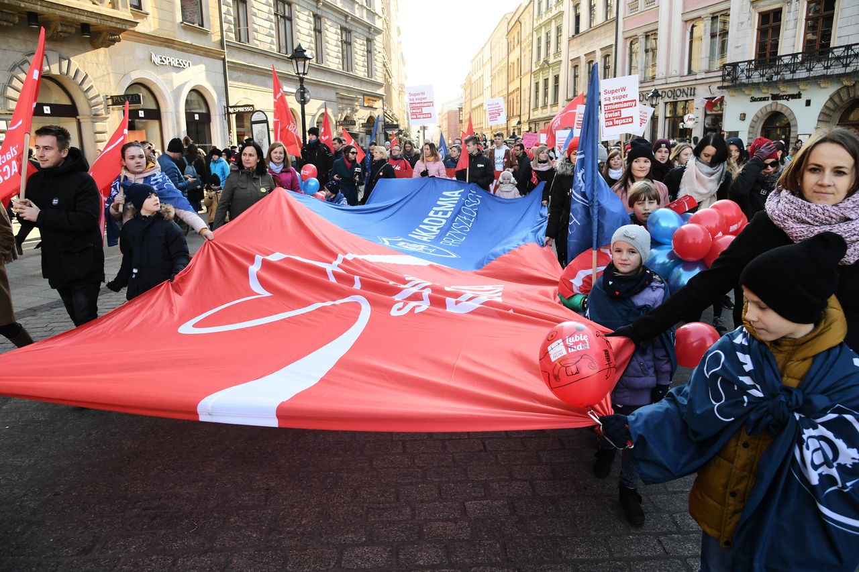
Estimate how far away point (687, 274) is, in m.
4.207
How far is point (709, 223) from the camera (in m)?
4.383
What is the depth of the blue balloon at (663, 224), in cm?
452.7
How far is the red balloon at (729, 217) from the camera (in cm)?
449.6
